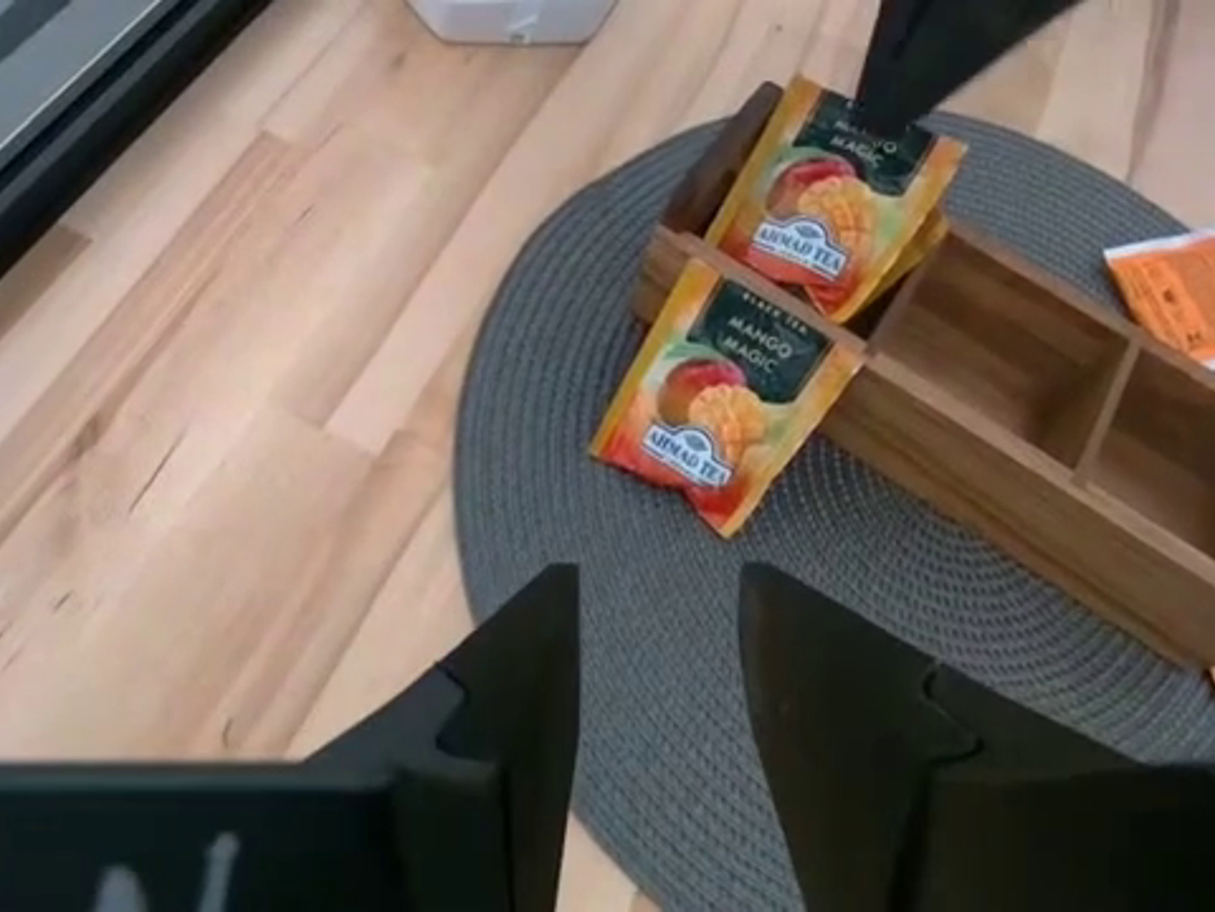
> Let's figure out how wide the orange tea sachet located at x=737, y=376 is. (in inches)
2.5 inches
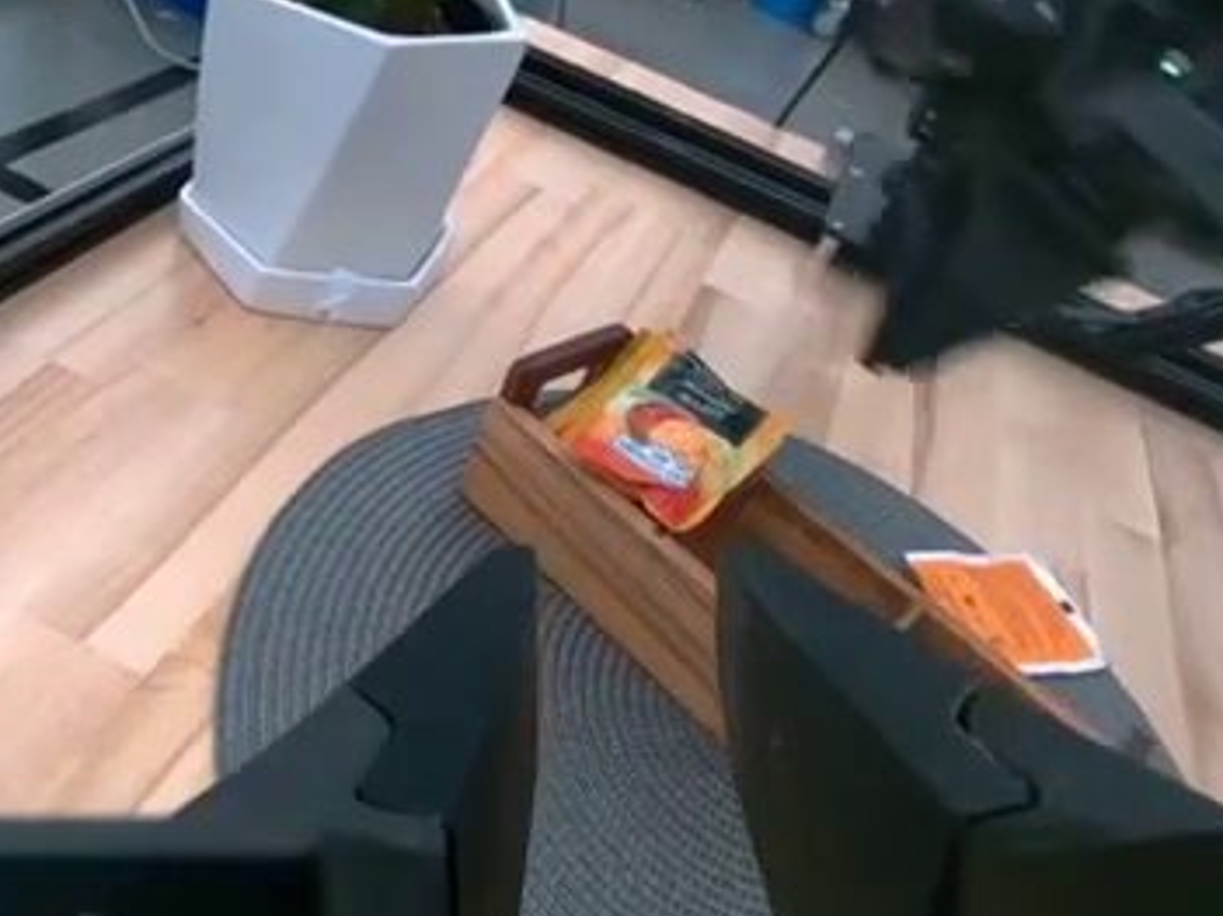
> Let's figure out how wide the orange sachet located at x=670, y=433 is. (in inches)
2.6 inches
